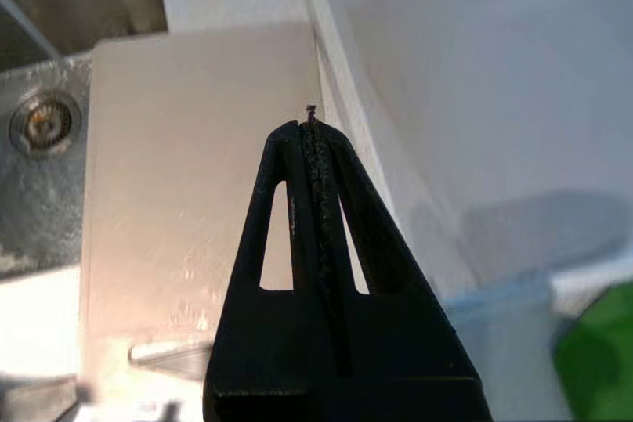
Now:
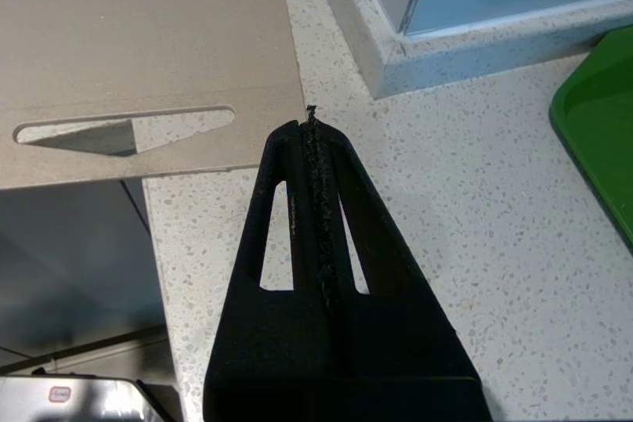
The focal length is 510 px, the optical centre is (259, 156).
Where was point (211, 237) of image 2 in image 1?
out of view
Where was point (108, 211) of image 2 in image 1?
hidden
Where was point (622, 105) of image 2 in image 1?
[619, 345]
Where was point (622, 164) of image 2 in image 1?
[609, 406]
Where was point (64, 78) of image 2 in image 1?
[162, 302]
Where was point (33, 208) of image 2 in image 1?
hidden
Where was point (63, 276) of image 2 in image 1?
hidden
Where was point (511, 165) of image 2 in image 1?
[514, 401]
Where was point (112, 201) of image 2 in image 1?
hidden
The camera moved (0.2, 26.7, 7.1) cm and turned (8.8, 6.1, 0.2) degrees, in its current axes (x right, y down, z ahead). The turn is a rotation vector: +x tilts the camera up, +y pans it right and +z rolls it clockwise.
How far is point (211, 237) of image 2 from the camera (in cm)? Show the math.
Match in image 1: out of view, so can't triangulate
Depth by eye: about 32.0 cm
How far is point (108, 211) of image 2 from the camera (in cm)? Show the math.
Match in image 1: hidden, so can't triangulate
Depth by eye: about 49.1 cm
